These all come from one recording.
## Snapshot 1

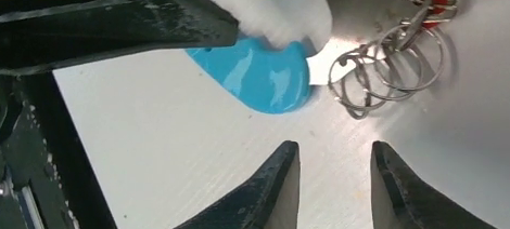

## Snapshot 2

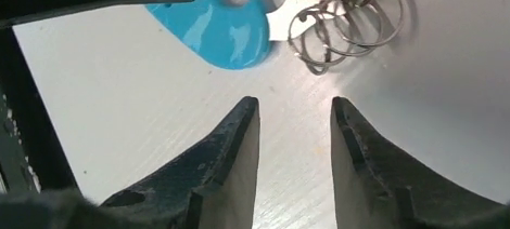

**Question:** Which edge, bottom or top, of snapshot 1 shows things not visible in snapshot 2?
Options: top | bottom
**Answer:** top

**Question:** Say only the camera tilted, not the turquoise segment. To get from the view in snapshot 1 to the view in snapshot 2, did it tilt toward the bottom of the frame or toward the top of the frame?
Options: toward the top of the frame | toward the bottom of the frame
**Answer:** toward the bottom of the frame

